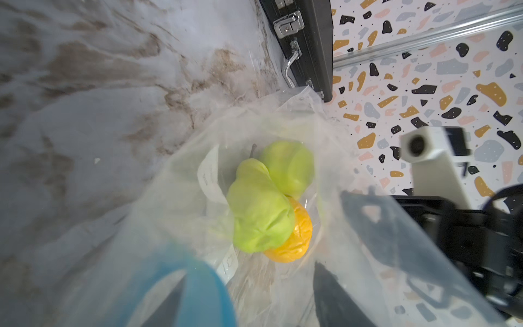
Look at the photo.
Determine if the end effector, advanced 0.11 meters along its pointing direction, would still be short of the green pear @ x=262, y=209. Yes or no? No
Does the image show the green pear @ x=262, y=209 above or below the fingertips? Above
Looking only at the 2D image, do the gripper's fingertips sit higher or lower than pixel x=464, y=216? Lower
